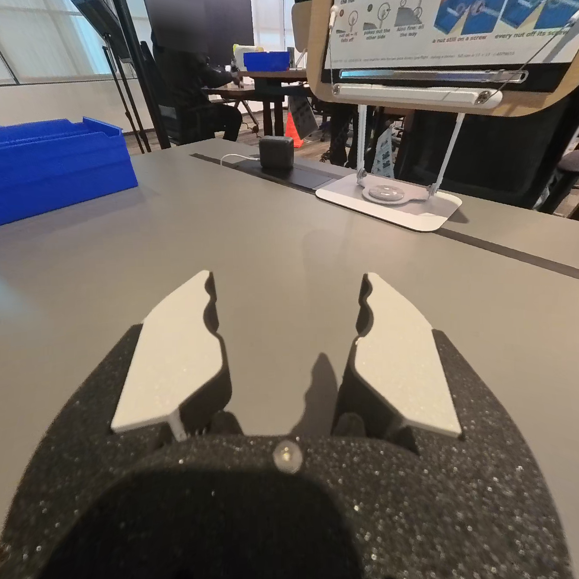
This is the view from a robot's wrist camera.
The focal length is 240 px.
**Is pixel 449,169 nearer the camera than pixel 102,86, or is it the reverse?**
pixel 449,169

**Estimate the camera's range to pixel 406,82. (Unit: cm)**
32

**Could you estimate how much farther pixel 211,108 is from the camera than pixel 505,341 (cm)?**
191

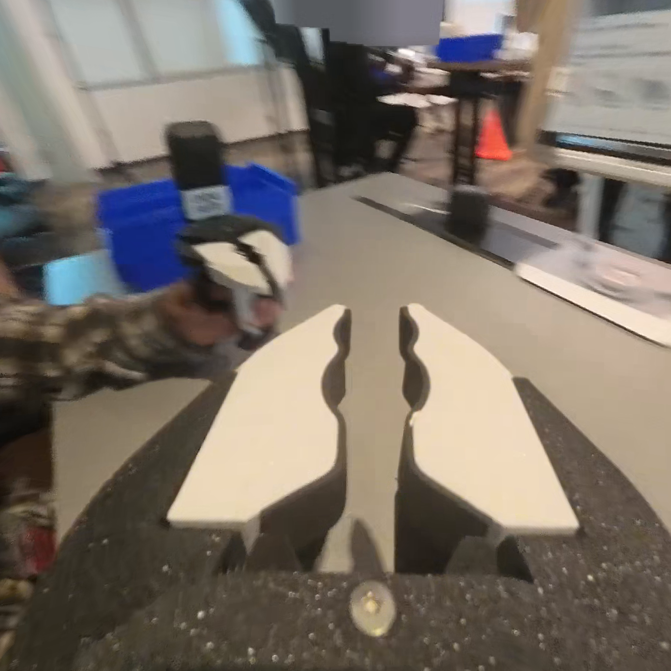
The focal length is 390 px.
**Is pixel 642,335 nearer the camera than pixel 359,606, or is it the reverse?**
pixel 359,606

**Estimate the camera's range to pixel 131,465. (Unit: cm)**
8

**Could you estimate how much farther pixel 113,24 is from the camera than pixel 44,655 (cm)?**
407

